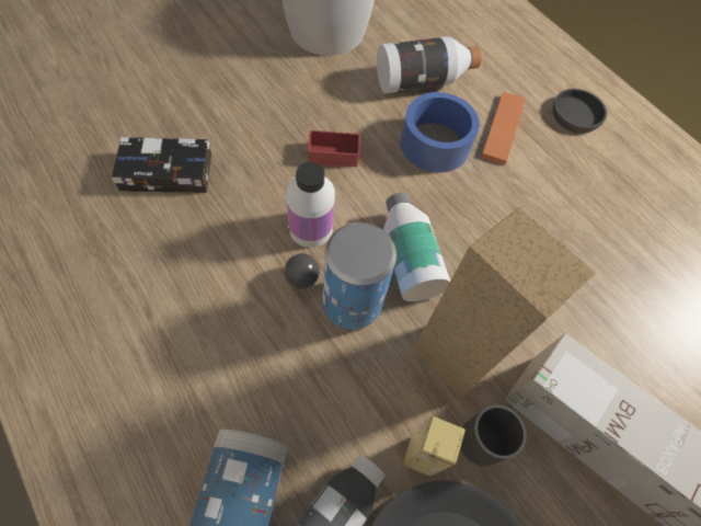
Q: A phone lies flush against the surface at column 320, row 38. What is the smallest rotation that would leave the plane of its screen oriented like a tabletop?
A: 81°.
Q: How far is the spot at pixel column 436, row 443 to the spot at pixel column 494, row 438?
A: 13.0 centimetres.
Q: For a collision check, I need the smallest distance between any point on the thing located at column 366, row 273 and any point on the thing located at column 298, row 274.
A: 1.1 centimetres.
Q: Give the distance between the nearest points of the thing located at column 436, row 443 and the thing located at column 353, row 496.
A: 2.4 centimetres.
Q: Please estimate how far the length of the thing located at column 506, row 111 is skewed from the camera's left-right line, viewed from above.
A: 69°.
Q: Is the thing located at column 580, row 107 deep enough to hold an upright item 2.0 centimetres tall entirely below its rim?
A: Nope.
